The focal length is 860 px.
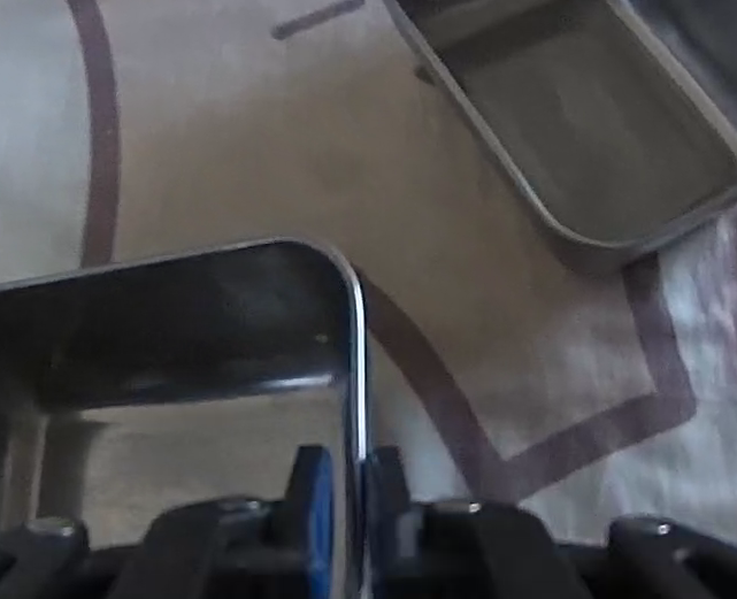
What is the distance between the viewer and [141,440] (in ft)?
0.704

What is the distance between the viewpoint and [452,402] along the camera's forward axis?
24.0cm

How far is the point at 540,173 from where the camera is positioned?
26.6 cm

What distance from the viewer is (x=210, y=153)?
28.3 centimetres

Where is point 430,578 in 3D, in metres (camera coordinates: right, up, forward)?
(0.007, -0.032, 0.095)

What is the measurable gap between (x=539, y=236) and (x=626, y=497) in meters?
0.083

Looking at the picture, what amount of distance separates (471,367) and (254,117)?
0.377 ft

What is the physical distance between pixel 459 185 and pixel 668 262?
7.0cm

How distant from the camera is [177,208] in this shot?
27.6 centimetres

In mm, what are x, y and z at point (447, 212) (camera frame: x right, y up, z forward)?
(25, 27, 264)

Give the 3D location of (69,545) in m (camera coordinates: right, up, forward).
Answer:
(-0.032, -0.026, 0.084)

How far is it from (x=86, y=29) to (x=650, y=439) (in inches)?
10.04

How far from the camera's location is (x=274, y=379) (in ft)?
0.692

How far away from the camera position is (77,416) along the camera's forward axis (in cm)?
22.1

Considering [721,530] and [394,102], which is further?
[394,102]

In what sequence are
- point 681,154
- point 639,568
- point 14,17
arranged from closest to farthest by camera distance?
point 639,568 → point 681,154 → point 14,17

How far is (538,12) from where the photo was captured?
11.41 inches

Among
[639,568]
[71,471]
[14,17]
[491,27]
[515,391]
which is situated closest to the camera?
[639,568]

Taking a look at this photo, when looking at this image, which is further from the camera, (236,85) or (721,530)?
(236,85)

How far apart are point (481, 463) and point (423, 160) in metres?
0.100

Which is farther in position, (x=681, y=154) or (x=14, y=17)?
(x=14, y=17)

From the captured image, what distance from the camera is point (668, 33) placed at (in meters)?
0.276

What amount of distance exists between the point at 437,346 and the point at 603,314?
0.163ft
